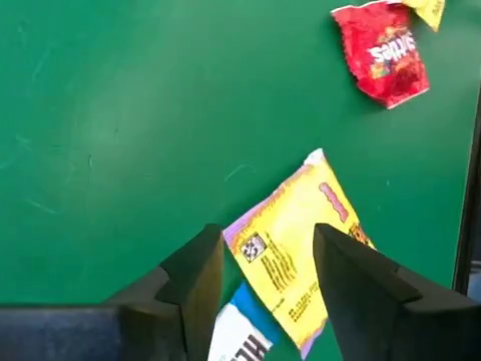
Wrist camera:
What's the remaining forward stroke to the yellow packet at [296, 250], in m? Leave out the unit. 0.047
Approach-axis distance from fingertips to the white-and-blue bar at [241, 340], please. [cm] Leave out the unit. 1.7
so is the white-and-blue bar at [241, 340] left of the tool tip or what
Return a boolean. True
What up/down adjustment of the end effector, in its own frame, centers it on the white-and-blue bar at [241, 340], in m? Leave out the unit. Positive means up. -0.061
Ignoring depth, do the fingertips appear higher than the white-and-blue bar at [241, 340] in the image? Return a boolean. True
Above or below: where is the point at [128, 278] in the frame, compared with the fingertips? Below
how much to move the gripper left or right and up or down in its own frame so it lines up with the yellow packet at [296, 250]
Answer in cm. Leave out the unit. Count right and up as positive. [1.7, -3.3]
